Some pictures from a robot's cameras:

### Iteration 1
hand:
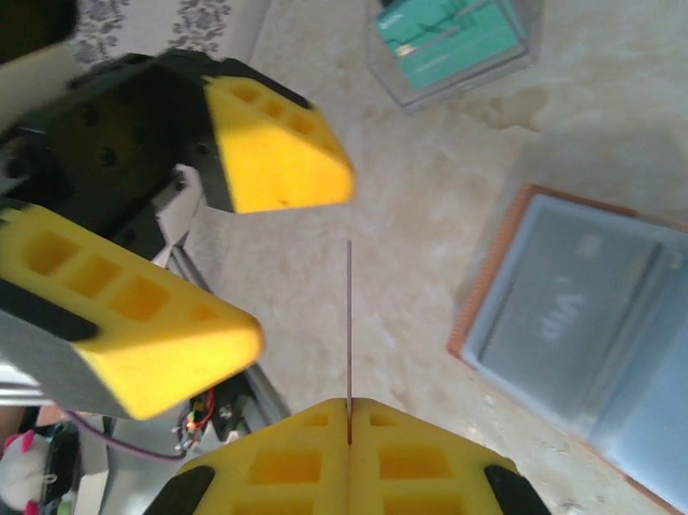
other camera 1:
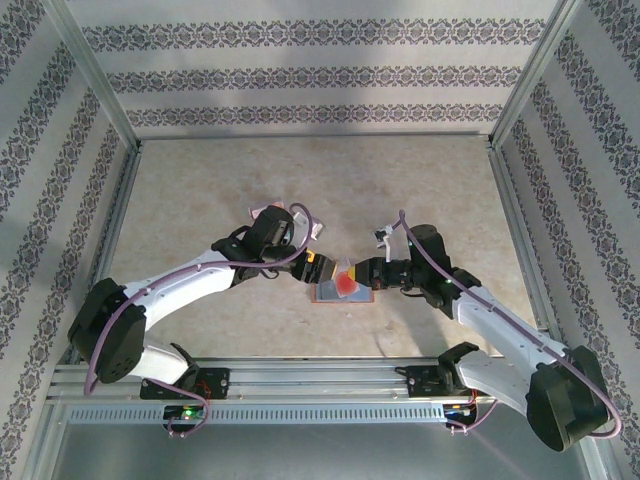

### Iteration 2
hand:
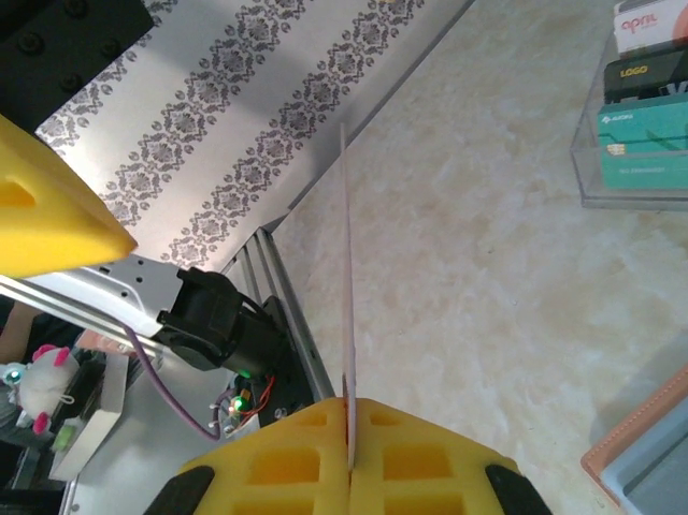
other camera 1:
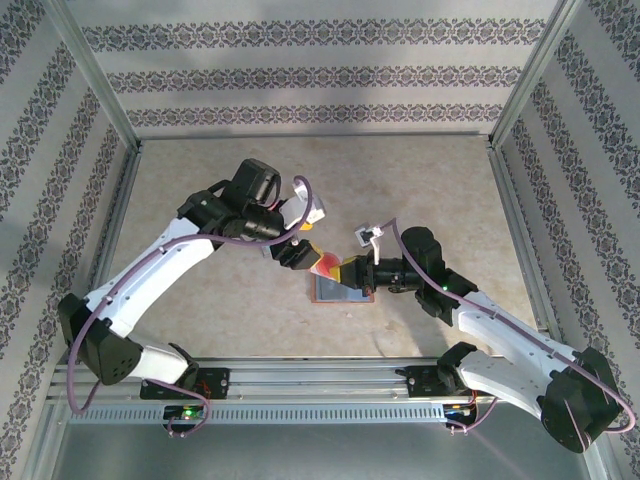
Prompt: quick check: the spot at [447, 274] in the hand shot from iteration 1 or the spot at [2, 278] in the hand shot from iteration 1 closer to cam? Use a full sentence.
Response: The spot at [447, 274] in the hand shot from iteration 1 and the spot at [2, 278] in the hand shot from iteration 1 differ in depth, and the closer of them is the spot at [2, 278] in the hand shot from iteration 1.

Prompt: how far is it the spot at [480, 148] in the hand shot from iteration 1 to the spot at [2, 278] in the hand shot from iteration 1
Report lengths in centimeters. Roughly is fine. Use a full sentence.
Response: distance from the spot at [480, 148] in the hand shot from iteration 1 to the spot at [2, 278] in the hand shot from iteration 1 is roughly 25 cm

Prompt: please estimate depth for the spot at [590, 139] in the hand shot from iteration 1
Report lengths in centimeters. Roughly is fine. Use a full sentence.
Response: The camera's distance to the spot at [590, 139] in the hand shot from iteration 1 comes out to 21 cm.

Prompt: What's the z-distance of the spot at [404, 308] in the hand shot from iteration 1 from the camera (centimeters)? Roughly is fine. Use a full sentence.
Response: The spot at [404, 308] in the hand shot from iteration 1 has a depth from the camera of 29 cm.

